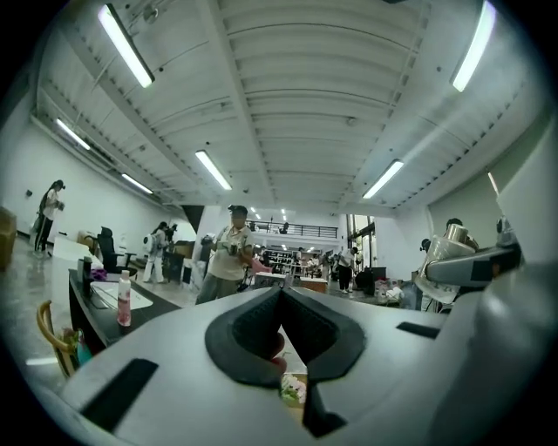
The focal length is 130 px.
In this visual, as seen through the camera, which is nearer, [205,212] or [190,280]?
[190,280]

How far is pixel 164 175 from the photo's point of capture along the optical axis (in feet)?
8.540

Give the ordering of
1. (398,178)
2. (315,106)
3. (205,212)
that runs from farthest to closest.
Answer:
1. (205,212)
2. (398,178)
3. (315,106)

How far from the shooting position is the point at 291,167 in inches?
88.15

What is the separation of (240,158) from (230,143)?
1.118 ft

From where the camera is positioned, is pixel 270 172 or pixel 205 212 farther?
pixel 205 212

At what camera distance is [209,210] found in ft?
12.212

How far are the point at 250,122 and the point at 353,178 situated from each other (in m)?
2.024

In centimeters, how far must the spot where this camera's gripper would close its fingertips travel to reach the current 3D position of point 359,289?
475.6

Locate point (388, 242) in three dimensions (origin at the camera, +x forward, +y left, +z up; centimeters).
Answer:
(322.7, -329.4, -66.2)

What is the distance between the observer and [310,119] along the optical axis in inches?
52.27

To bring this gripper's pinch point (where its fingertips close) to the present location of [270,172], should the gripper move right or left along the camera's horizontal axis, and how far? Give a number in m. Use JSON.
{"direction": "left", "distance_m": 0.165}

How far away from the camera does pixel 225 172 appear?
2.523 metres

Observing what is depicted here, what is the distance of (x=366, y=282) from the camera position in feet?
10.064

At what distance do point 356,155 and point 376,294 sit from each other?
132.93 inches

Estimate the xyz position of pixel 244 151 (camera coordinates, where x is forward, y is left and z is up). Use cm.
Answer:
(193.7, 55.7, 113.2)

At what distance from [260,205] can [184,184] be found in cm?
216.5

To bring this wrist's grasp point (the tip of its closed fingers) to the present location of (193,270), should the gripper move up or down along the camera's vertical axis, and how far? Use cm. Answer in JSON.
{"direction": "down", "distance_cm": 111.6}

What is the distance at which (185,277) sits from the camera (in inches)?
100.80

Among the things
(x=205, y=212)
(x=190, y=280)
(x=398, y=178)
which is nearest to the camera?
(x=398, y=178)

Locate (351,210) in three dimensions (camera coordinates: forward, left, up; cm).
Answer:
(321.9, -194.7, 27.6)

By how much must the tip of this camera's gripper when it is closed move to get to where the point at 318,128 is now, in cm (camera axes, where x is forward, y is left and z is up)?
(132.0, -50.1, 123.7)

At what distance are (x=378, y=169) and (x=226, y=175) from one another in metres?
2.985

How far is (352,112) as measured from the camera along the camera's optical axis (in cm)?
112.5

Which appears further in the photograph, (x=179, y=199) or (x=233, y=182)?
(x=179, y=199)

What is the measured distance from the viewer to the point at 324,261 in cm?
447.9

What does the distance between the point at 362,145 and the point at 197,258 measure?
4.438 metres
